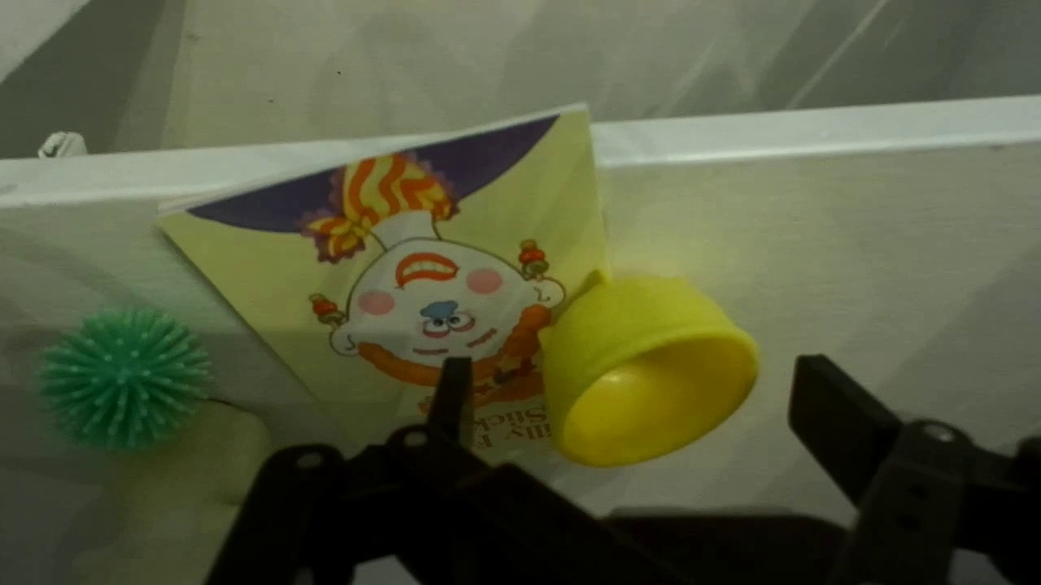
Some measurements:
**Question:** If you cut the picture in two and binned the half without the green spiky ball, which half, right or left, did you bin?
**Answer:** right

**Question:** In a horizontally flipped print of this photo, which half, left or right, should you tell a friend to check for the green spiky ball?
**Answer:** right

